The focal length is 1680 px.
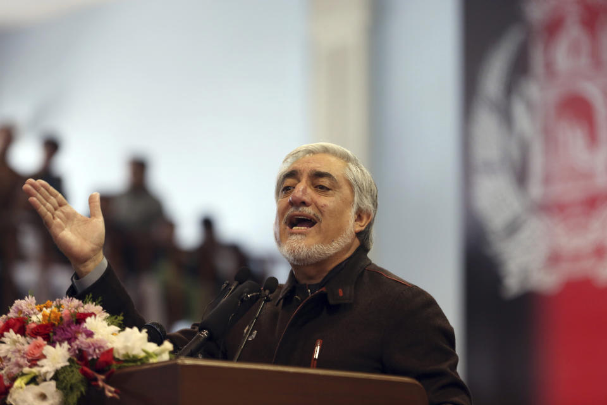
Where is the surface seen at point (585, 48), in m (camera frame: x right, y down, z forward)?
(2.14, -1.17, 12.78)

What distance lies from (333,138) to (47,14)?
6.00m

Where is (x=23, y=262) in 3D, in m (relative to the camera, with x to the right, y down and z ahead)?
(-2.34, 0.50, 14.06)

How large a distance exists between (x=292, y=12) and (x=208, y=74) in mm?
1652

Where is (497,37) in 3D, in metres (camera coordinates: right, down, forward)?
(1.60, -1.36, 13.78)

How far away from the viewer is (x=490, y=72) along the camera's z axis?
13.8 m

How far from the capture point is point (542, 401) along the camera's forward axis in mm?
12594

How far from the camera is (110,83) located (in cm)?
1950

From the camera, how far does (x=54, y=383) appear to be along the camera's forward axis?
395 cm

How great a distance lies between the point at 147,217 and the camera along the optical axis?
1675 centimetres

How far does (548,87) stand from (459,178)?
4.91ft

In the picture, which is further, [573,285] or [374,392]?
[573,285]

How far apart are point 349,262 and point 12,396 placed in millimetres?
1882

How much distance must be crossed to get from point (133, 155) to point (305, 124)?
220 cm

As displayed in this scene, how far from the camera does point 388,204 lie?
15.5 m

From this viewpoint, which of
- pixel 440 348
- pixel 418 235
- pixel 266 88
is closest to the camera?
pixel 440 348

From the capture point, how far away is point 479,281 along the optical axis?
13.6 metres

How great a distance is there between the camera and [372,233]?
6.06m

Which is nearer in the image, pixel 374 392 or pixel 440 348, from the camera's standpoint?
pixel 374 392

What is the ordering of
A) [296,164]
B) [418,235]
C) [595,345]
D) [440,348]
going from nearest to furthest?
[440,348]
[296,164]
[595,345]
[418,235]

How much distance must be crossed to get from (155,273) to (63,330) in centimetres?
1216

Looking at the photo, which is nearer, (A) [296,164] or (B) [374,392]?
(B) [374,392]

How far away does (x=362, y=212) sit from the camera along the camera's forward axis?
5996 mm
